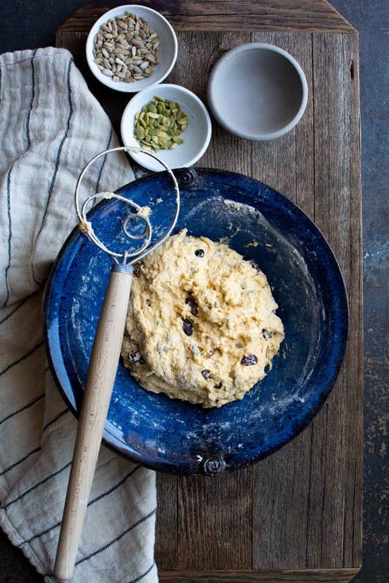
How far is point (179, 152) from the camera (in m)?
0.81
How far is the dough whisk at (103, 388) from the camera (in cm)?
65.3
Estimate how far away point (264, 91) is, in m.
0.81
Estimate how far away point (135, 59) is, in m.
0.81
